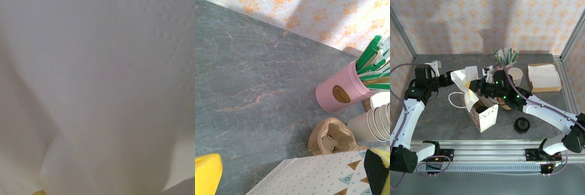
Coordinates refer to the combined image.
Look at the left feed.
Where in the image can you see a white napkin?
(83, 68)

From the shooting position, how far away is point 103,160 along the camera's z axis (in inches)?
3.38

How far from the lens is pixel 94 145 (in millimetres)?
87

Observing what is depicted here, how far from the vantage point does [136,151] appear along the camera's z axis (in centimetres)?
8.7

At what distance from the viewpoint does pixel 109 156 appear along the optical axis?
0.086m

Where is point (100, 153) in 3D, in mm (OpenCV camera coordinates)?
(1, 16, 86)

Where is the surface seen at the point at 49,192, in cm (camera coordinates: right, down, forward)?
(-1.4, 2.8, 8.7)

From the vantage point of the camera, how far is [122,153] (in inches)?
3.40

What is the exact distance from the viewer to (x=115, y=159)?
0.086 meters

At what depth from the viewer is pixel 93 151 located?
0.087 m

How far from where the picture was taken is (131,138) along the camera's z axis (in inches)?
3.40
